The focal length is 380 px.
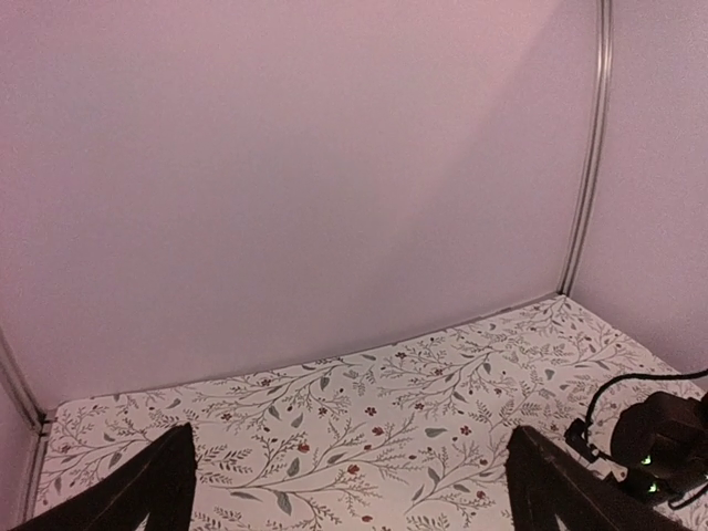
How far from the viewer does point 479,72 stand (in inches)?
21.90

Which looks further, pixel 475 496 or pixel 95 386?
pixel 95 386

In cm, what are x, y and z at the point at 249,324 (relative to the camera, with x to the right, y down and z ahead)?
(-15.8, 10.0, 57.0)

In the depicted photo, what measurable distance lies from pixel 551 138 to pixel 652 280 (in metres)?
0.391

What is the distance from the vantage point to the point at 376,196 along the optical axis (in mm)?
572

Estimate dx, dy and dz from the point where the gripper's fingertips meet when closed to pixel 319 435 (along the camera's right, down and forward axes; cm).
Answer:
(-4.4, 19.0, 39.0)

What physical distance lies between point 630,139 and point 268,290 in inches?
32.13

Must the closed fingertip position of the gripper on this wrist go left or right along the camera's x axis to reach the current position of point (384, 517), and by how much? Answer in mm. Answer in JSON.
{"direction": "right", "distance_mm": 39}

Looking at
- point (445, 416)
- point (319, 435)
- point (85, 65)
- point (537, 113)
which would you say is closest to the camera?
point (85, 65)

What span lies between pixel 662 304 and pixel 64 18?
3.788 ft

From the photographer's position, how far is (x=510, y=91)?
596 mm

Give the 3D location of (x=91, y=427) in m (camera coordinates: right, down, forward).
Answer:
(-0.395, 0.254, 0.443)

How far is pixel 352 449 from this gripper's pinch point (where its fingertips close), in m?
0.420

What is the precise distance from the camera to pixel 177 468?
0.267 feet

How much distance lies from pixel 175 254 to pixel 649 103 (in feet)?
3.106

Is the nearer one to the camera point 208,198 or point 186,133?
point 186,133

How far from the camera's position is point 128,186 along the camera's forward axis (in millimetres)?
422

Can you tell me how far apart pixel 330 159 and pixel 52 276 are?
433 mm

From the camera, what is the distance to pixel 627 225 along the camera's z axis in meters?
0.703

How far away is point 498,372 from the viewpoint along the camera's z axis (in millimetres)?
602

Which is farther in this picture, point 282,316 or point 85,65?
point 282,316

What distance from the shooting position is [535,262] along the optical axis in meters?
0.804

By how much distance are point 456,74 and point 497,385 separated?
1.678 feet

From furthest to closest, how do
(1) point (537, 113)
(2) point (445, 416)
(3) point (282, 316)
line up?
(1) point (537, 113), (3) point (282, 316), (2) point (445, 416)

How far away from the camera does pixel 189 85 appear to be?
0.407 metres

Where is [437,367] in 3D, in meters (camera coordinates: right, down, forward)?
(0.149, 0.184, 0.619)

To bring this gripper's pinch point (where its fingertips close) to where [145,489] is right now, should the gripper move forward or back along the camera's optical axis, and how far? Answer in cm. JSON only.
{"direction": "back", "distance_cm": 2.8}
